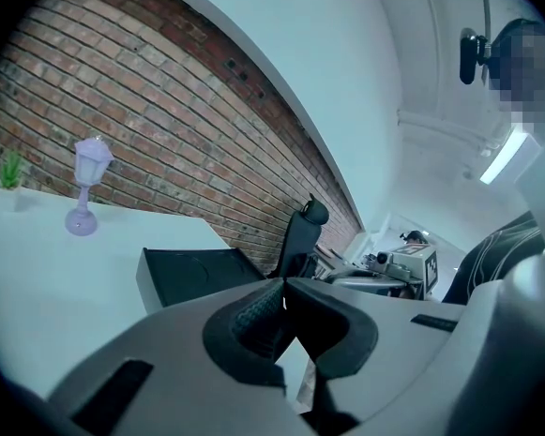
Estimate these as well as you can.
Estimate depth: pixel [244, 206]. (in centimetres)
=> 77.9
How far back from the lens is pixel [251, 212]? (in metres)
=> 0.828
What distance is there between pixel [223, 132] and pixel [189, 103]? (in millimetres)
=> 179
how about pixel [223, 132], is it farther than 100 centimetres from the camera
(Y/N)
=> N.
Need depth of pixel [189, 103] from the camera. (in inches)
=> 15.6
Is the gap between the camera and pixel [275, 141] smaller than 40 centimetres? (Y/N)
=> N.
